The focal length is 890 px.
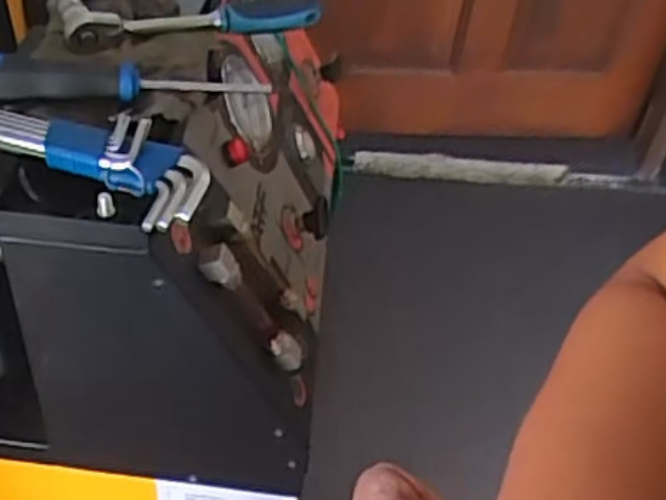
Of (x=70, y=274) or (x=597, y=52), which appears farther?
(x=597, y=52)

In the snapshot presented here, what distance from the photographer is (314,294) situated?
70.7 cm

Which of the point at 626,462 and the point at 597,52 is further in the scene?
the point at 597,52

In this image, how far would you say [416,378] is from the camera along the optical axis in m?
2.183

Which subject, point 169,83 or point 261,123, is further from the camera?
point 261,123

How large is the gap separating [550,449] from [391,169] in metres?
1.724

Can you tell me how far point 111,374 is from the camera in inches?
22.78

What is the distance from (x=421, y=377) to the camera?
218.4 cm

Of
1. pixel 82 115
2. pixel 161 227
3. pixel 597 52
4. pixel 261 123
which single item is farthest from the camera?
pixel 597 52

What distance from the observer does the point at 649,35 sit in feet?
6.369

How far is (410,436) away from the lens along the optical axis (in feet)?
6.983

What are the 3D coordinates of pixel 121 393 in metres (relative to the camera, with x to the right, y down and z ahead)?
(-0.145, 0.098, 0.591)

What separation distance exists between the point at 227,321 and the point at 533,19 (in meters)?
1.539

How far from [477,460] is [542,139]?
2.418 ft

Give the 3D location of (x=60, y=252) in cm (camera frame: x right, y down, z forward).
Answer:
(-15.8, 0.1, 49.9)

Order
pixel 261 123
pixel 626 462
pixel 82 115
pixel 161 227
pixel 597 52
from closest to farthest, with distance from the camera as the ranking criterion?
1. pixel 626 462
2. pixel 161 227
3. pixel 82 115
4. pixel 261 123
5. pixel 597 52

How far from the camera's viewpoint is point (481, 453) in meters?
2.096

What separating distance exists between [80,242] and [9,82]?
116 millimetres

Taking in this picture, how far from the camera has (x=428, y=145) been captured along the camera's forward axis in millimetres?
2010

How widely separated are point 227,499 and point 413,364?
1540mm

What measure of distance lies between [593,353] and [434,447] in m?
1.803

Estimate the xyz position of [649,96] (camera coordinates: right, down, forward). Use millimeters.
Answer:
(657, -321, 1997)

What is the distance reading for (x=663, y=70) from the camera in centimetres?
196.4
